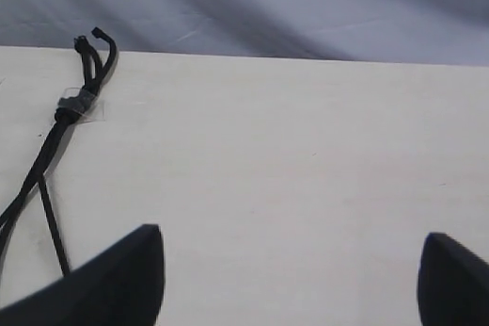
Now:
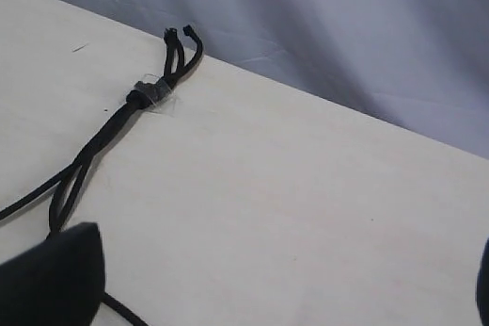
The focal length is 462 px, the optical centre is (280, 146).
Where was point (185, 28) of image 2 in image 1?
[94, 31]
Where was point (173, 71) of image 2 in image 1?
[93, 77]
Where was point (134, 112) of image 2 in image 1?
[67, 128]
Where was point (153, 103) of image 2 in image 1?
[82, 114]
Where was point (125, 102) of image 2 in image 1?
[55, 121]
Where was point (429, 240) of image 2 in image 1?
[370, 154]
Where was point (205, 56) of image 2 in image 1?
[121, 52]
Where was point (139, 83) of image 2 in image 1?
[62, 100]
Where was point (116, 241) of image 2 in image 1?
[82, 250]
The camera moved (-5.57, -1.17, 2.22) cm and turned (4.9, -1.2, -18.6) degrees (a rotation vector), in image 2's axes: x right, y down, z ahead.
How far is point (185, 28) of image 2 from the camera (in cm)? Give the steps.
Match in image 1: (94, 31)
Lens distortion: small
Corrected for the turn = (94, 31) rotated by (-4.9, 1.2, 18.6) degrees = (148, 22)
Shift in x = 148 - 185 = -37 px
Pixels from centre = 148 - 280 = -132 px
Depth = (focal length * move right - pixels from centre * move ahead) / shift = (462 * (-5.57) - (-132) * 2.22) / (-37) = (-2573.34 - (-293.04)) / (-37) = -2280.3 / (-37) = 61.6 cm
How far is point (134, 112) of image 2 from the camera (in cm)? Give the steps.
Match in image 1: (67, 128)
Lens distortion: small
Corrected for the turn = (67, 128) rotated by (-4.9, 1.2, 18.6) degrees = (90, 102)
Shift in x = 90 - 134 = -44 px
Pixels from centre = 90 - 280 = -190 px
Depth = (focal length * move right - pixels from centre * move ahead) / shift = (462 * (-5.57) - (-190) * 2.22) / (-44) = (-2573.34 - (-421.8)) / (-44) = -2151.54 / (-44) = 48.9 cm
